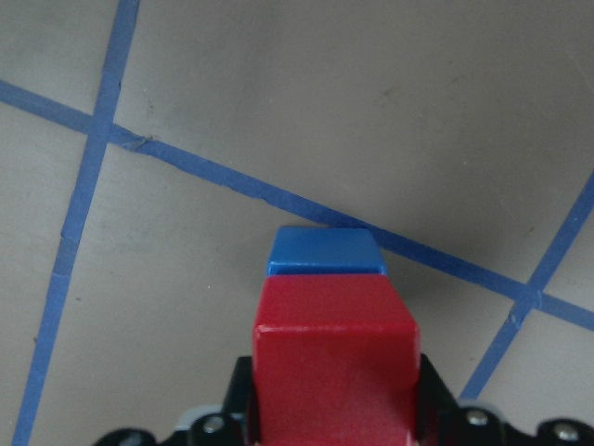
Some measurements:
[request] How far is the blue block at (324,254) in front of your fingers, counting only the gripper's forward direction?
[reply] ~0.03 m
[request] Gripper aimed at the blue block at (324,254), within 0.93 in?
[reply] No
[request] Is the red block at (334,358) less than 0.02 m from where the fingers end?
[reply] No
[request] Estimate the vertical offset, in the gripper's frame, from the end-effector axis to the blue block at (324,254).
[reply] Up by 0.04 m
